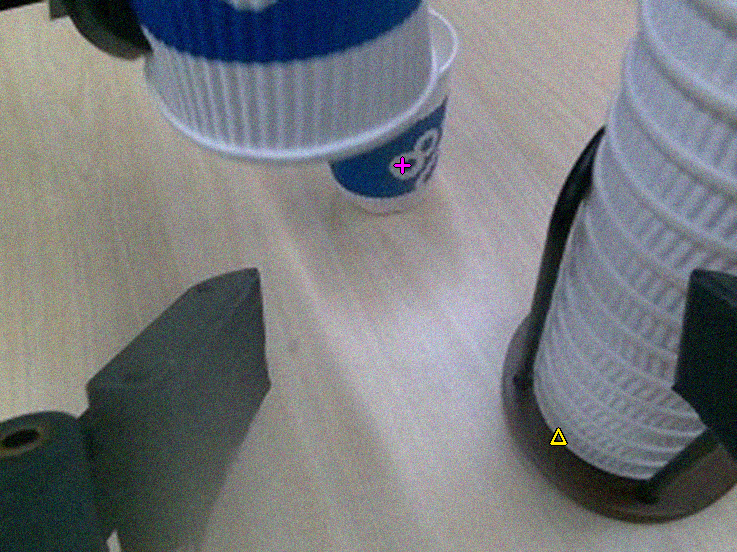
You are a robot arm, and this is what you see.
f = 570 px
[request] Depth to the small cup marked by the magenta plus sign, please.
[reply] I'd say 285 millimetres.
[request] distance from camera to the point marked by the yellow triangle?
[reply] 227 millimetres.
